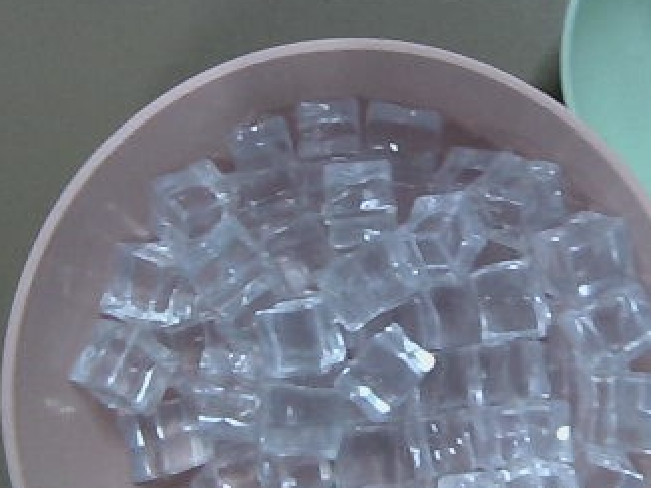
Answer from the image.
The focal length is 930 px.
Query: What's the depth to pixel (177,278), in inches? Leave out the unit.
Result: 12.1
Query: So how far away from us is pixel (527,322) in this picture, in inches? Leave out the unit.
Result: 11.3
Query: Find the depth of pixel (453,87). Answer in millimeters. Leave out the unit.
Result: 276
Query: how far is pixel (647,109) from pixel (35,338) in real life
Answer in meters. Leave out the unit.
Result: 0.222
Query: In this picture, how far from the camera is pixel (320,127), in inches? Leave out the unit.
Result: 11.6
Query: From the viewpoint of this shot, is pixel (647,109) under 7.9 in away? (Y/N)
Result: N
